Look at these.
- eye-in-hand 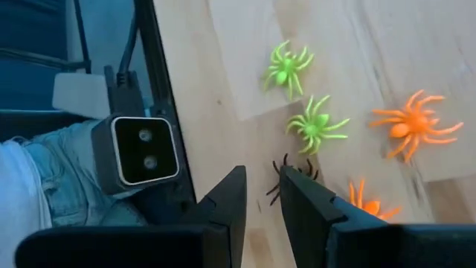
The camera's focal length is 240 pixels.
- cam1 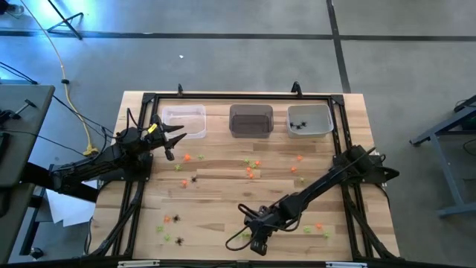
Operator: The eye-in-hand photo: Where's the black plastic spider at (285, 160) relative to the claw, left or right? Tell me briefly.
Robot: Going by the photo, right.
